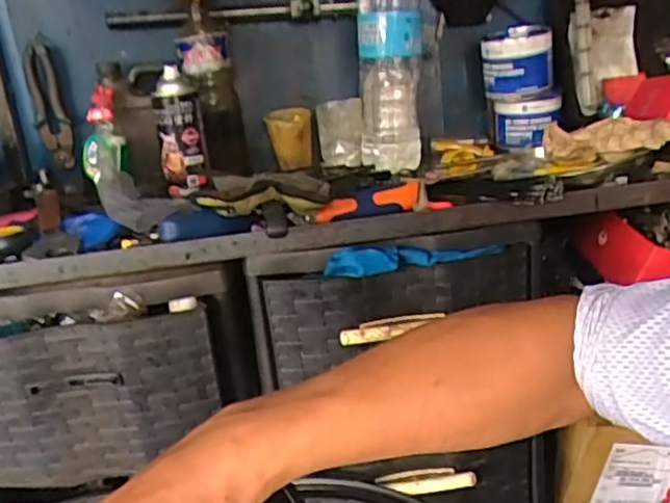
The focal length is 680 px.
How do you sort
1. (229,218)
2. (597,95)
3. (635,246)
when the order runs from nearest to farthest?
(229,218), (635,246), (597,95)

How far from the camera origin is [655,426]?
0.35 meters

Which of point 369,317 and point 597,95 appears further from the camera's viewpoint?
point 597,95

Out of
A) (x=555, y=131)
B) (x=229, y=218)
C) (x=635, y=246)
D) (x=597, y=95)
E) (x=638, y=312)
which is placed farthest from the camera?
(x=597, y=95)

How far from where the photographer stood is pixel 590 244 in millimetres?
990

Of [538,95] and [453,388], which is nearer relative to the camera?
[453,388]

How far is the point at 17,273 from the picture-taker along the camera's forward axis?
0.69 m

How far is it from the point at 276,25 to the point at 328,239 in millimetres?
484

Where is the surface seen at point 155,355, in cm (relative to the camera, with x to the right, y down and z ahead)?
(-18.9, 11.0, 71.2)

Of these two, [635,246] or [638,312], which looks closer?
[638,312]

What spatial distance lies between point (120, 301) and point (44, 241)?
6.30 inches

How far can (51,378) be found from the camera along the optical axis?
0.72 m

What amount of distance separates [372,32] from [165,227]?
0.45m

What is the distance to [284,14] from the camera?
103.5 cm

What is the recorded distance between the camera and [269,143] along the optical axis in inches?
42.12

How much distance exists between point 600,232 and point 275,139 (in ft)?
1.66

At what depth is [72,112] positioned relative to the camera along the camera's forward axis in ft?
3.43

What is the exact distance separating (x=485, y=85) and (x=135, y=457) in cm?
73.0

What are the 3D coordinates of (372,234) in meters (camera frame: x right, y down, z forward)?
(0.040, -0.018, 0.712)

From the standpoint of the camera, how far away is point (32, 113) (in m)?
1.04

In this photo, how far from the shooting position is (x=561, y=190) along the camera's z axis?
693 millimetres

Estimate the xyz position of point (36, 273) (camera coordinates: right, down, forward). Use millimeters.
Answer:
(-307, 23, 695)

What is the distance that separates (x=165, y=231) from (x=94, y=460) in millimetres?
284
